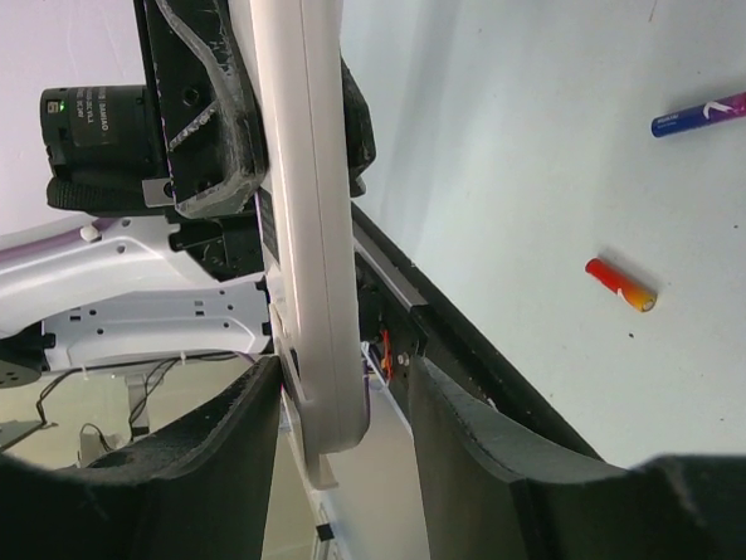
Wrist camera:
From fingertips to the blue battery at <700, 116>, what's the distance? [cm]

It measures 20.7cm.

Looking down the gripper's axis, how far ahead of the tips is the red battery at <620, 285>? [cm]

Estimated 10.0cm.

